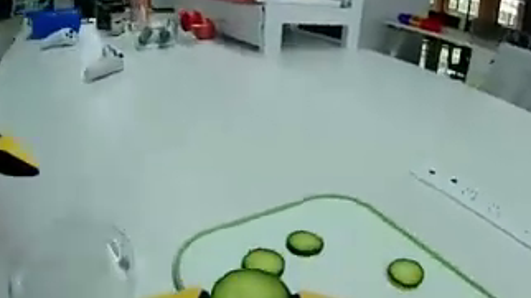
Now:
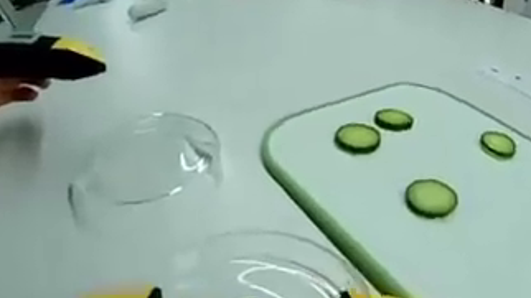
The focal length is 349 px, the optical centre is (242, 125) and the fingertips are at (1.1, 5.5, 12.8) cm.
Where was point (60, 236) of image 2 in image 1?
out of view
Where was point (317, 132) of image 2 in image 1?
[226, 255]
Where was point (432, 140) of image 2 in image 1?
[338, 269]
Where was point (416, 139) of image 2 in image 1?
[321, 267]
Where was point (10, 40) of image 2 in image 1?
out of view
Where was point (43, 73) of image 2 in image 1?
out of view
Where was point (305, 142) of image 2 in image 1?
[213, 266]
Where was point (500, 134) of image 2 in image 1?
[411, 261]
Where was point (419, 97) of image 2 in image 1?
[337, 215]
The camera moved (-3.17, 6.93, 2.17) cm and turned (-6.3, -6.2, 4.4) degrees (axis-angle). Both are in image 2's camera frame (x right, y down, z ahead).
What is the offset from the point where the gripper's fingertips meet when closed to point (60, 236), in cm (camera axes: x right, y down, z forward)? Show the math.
Same point in image 1: out of view, so can't triangulate
Depth by eye: about 18.5 cm
Right of the camera: about -11.2 cm
Down from the camera: about 6.8 cm
From the fingertips = (right, down, depth) - fingertips = (-11.2, 6.8, 18.5) - (1.1, 5.5, 12.8) = (-12.3, 1.3, 5.7) cm
Is that point where the fingertips would close? no
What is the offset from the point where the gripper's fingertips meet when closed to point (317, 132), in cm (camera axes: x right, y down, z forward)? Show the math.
Same point in image 1: (226, 255)
Lens distortion: too large to triangulate
Depth by eye: about 25.8 cm
Right of the camera = (x - centre x) * depth / focal length = (317 - 242) * 25.8 / 349 = 5.5 cm
Down from the camera = (y - centre y) * depth / focal length = (132 - 125) * 25.8 / 349 = 0.5 cm
From the fingertips = (right, down, depth) - fingertips = (5.5, 0.5, 25.8) - (1.1, 5.5, 12.8) = (4.4, -5.0, 13.0) cm
Is that point where the fingertips would close? no
